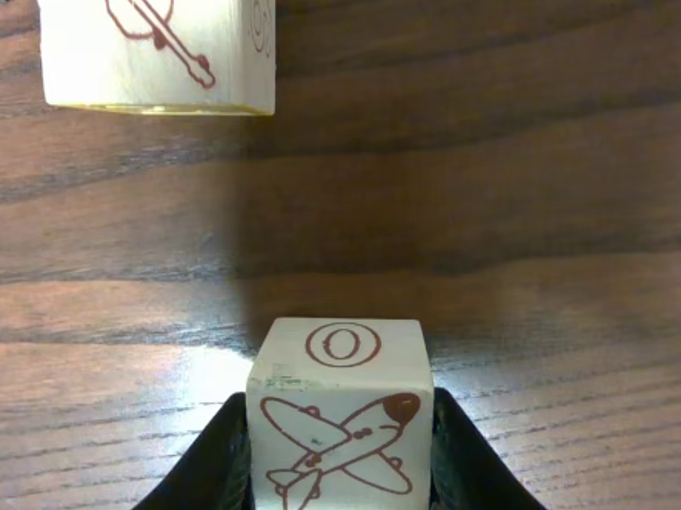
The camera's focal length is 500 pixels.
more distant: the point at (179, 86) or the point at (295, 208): The point at (295, 208).
